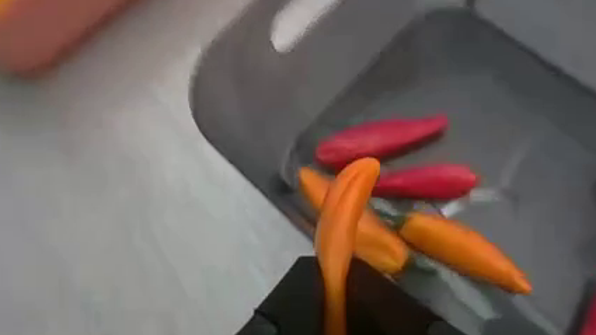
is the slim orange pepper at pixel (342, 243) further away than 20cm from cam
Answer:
nope
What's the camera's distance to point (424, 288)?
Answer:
18.7cm
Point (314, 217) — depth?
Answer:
20.4cm
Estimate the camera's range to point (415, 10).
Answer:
21.7cm
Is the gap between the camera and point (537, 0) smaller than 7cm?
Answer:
nope
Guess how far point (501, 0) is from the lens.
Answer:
19.3cm
